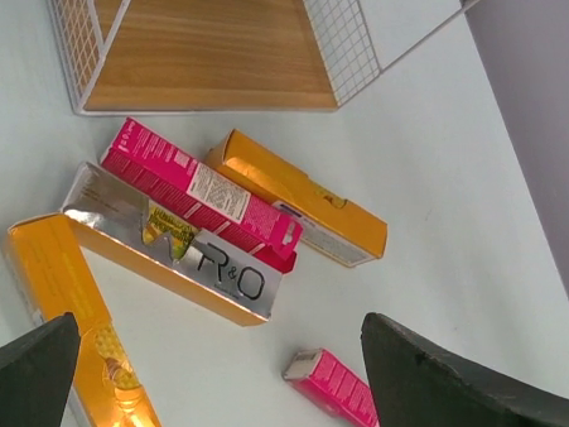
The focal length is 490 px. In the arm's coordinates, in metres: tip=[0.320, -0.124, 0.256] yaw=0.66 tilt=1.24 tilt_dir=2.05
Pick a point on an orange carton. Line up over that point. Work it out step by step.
Orange carton: pixel (341, 230)
Going straight down, the gripper lands at: (65, 388)
Error right in the picture ≈ 0.227 m
Error up in the picture ≈ 0.146 m
Picture right, in the arm's axes = (cos(yaw), sin(yaw)) = (cos(0.66), sin(0.66)) = (0.790, 0.613)
Picture up, in the arm's axes = (-sin(yaw), cos(yaw)) = (-0.613, 0.790)
Move = error right × picture right + error up × picture up = 0.227 × (0.790, 0.613) + 0.146 × (-0.613, 0.790) = (0.090, 0.254) m
Goal = tip + move = (0.320, -0.124) + (0.090, 0.254) = (0.410, 0.130) m
Distance to move = √(0.090² + 0.254²) = 0.269 m
Lined up already (within 0.02 m)? 0.269 ≥ 0.02, so no
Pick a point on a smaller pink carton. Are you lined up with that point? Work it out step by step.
Smaller pink carton: pixel (316, 373)
Going straight down, the gripper lands at: (65, 388)
Error right in the picture ≈ 0.200 m
Error up in the picture ≈ 0.015 m
Picture right, in the arm's axes = (cos(yaw), sin(yaw)) = (cos(0.66), sin(0.66)) = (0.790, 0.613)
Picture up, in the arm's axes = (-sin(yaw), cos(yaw)) = (-0.613, 0.790)
Move = error right × picture right + error up × picture up = 0.200 × (0.790, 0.613) + 0.015 × (-0.613, 0.790) = (0.149, 0.134) m
Goal = tip + move = (0.320, -0.124) + (0.149, 0.134) = (0.469, 0.010) m
Distance to move = √(0.149² + 0.134²) = 0.200 m
Lined up (within 0.02 m)? 0.200 ≥ 0.02, so no
